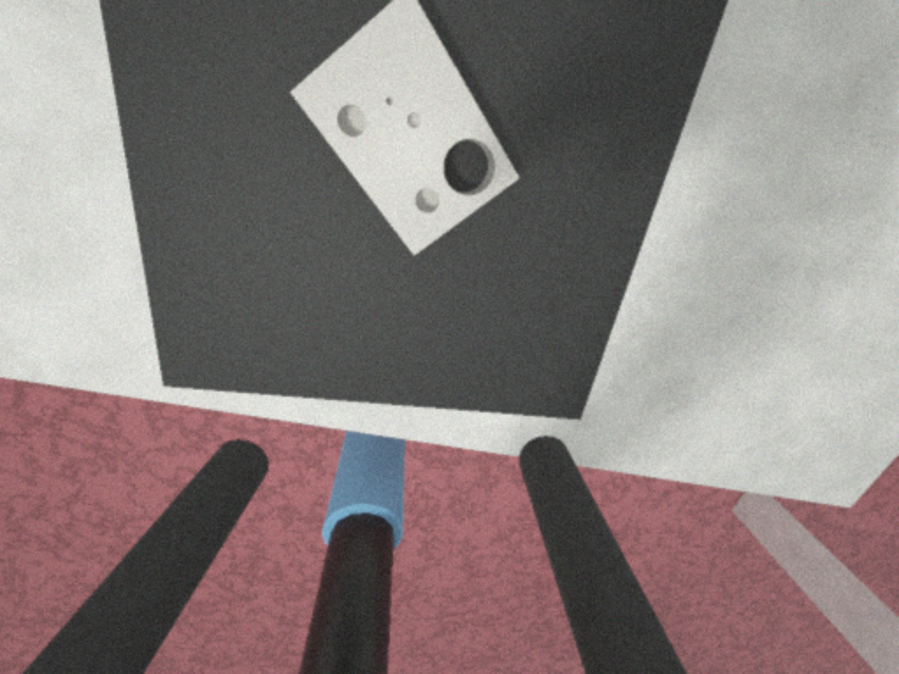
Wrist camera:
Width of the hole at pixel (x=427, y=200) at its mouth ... 0.02m
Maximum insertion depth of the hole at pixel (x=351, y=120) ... 0.02m
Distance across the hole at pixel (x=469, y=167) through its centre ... 0.04m
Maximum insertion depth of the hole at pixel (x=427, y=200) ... 0.02m
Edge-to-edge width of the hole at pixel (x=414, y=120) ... 0.01m
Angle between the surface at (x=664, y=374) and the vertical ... 90°
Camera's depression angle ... 65°
